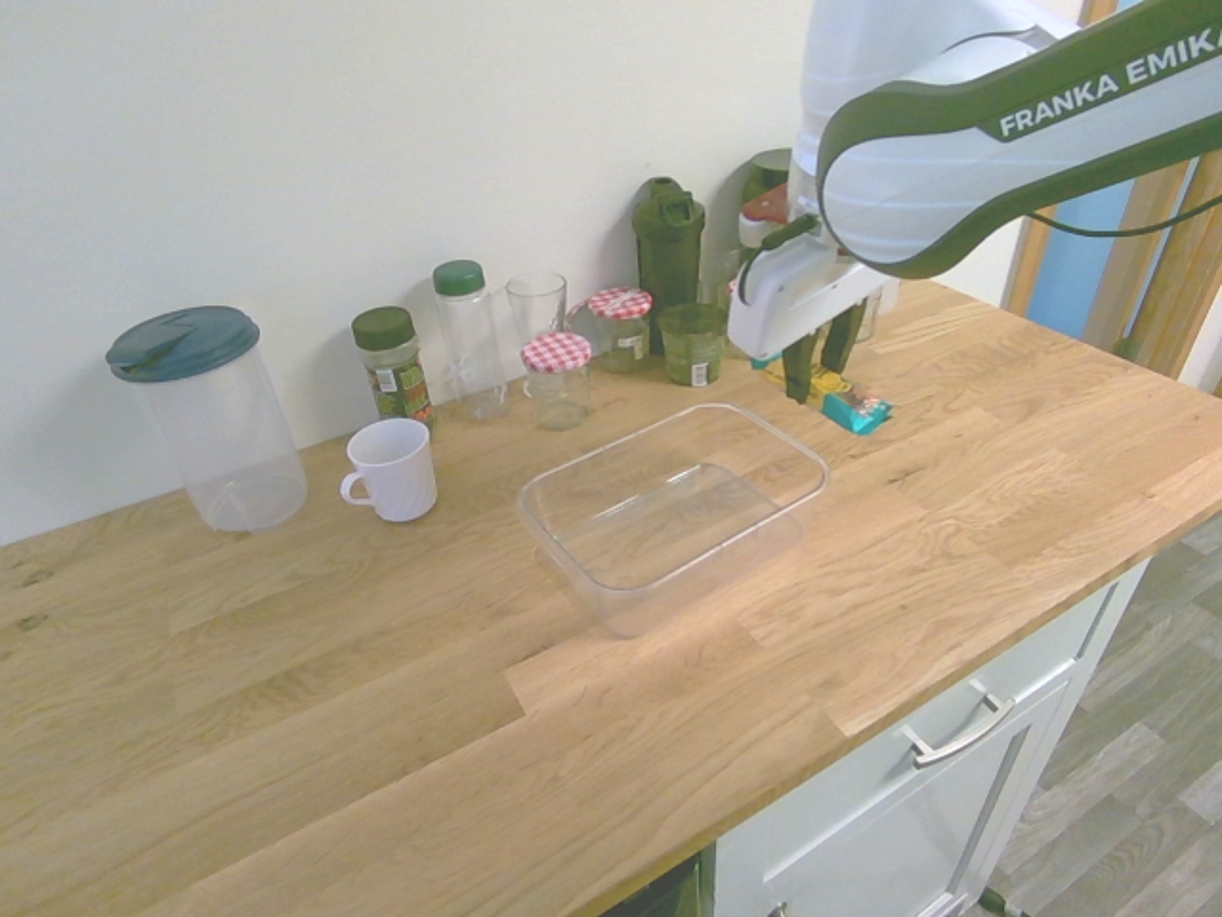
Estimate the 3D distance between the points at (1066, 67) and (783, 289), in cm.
23.6
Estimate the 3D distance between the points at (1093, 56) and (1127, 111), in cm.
2.6
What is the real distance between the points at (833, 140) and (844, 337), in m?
0.273
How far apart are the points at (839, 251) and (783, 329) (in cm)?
6.7
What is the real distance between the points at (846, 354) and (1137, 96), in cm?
37.6
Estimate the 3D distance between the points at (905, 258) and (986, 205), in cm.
4.8
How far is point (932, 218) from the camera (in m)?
0.364
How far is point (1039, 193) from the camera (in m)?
0.332
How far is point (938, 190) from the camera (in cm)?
35.5
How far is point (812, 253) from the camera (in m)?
0.527
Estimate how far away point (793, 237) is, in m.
0.519
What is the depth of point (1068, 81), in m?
0.302
